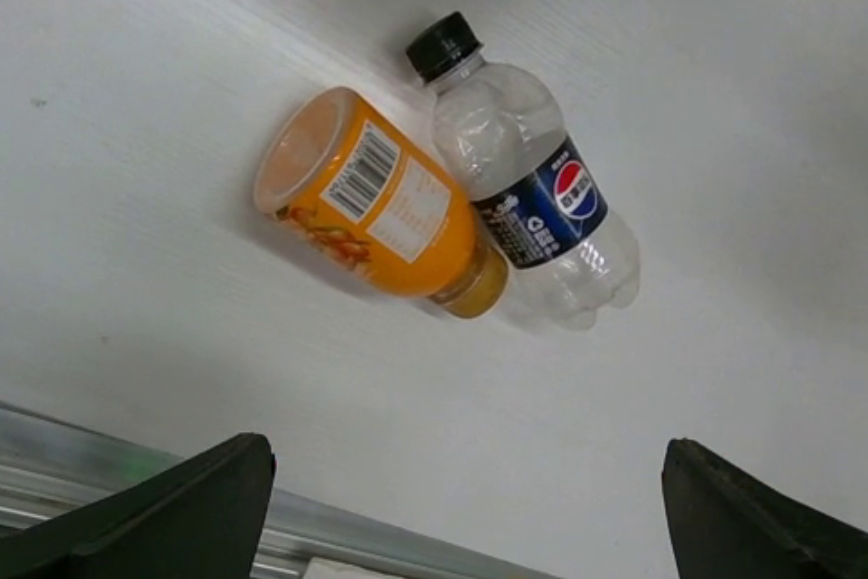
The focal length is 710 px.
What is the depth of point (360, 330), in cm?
37.1
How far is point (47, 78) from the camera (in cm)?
29.0
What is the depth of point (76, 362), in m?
0.332
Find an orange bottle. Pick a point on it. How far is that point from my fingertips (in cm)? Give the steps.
Where the fingertips would meet: pixel (463, 452), depth: about 14.9 cm
Orange bottle: pixel (344, 180), depth: about 27.2 cm
Forward = object depth - fingertip depth = 27.2 - 14.9 = 12.3 cm
Right of the fingertips: about -5.0 cm
Down from the fingertips: about -9.0 cm
Total distance = sqrt(forward^2 + right^2 + down^2) = sqrt(12.3^2 + (-5.0)^2 + (-9.0)^2) = 16.0 cm
